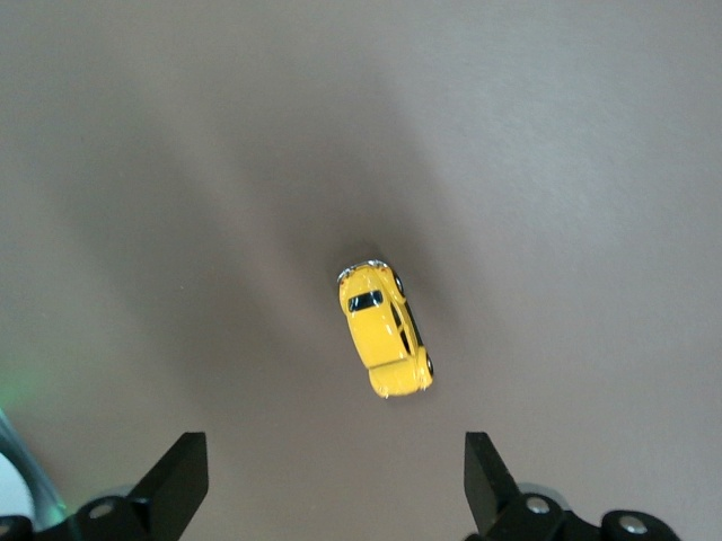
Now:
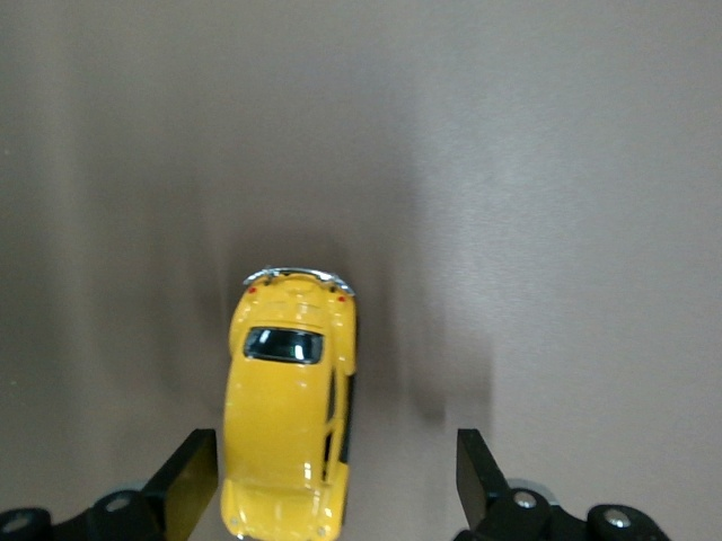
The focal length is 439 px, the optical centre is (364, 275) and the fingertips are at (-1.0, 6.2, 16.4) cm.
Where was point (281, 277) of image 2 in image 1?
[353, 271]
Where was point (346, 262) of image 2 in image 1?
[380, 250]
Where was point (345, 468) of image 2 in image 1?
[422, 347]
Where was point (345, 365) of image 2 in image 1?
[397, 299]
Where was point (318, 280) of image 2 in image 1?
[369, 265]
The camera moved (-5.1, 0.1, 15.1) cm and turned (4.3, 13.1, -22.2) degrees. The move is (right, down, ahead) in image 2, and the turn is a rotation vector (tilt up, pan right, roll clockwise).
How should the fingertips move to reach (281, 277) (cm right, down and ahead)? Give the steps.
Same point in image 1: (353, 271)
Lens distortion: small
Corrected for the turn = (353, 271) rotated by (-4.3, -13.1, 22.2) degrees = (249, 280)
Shift in x = 249 − 281 = -32 px
Pixels from centre = 249 − 364 = -115 px
Depth = (focal length × move right − pixels from centre × move ahead) / shift = (439 × (-5.1) − (-115) × 15.1) / (-32) = (-2238.9 − (-1736.5)) / (-32) = -502.4 / (-32) = 15.7 cm
Right of the camera = (x − centre x) × depth / focal length = (281 − 364) × 15.7 / 439 = -3.0 cm
Down from the camera = (y − centre y) × depth / focal length = (277 − 275) × 15.7 / 439 = 0.1 cm
From the fingertips = (right, down, depth) − fingertips = (-3.0, 0.1, 15.7) − (-1.0, 6.2, 16.4) = (-2.0, -6.1, -0.7) cm
Would the fingertips close on that exact spot? no
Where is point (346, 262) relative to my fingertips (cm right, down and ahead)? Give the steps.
Same point in image 1: (380, 250)
Lens distortion: small
Corrected for the turn = (380, 250) rotated by (-4.3, -13.1, 22.2) degrees = (283, 271)
Shift in x = 283 − 346 = -63 px
Pixels from centre = 283 − 364 = -81 px
Depth = (focal length × move right − pixels from centre × move ahead) / shift = (439 × (-5.1) − (-81) × 15.1) / (-63) = (-2238.9 − (-1223.1)) / (-63) = -1015.8 / (-63) = 16.1 cm
Right of the camera = (x − centre x) × depth / focal length = (346 − 364) × 16.1 / 439 = -0.7 cm
Down from the camera = (y − centre y) × depth / focal length = (262 − 275) × 16.1 / 439 = -0.5 cm
From the fingertips = (right, down, depth) − fingertips = (-0.7, -0.5, 16.1) − (-1.0, 6.2, 16.4) = (0.3, -6.7, -0.3) cm
Would the fingertips close on that exact spot? no
